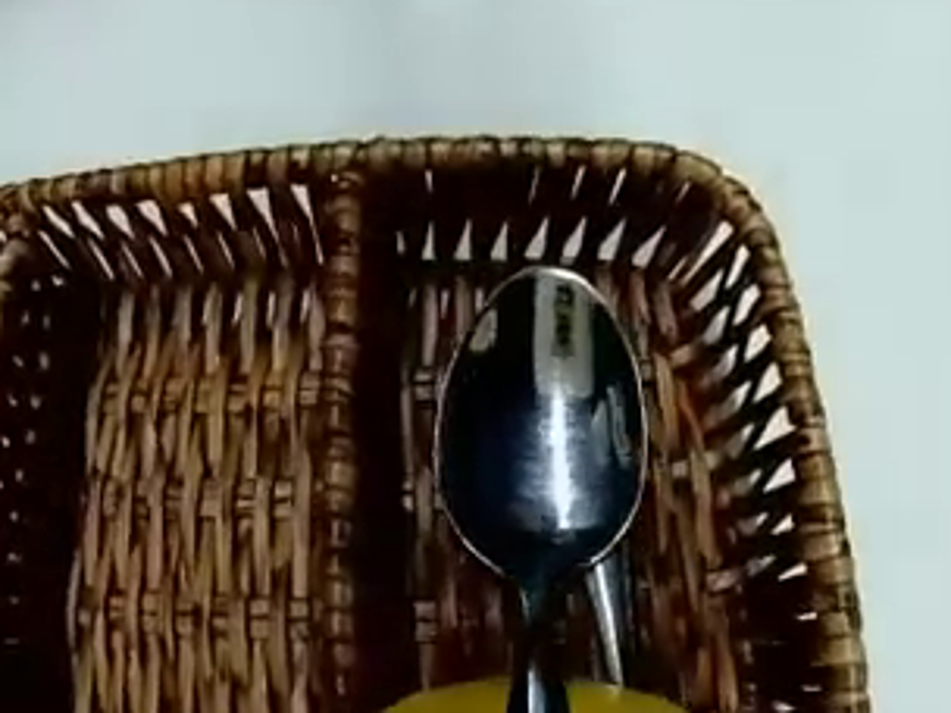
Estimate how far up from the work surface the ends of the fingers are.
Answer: 1.9 cm
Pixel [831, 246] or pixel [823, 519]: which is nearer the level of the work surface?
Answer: pixel [831, 246]
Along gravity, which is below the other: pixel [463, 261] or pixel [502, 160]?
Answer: pixel [463, 261]
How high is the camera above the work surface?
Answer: 15.6 cm
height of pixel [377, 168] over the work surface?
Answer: 5.3 cm
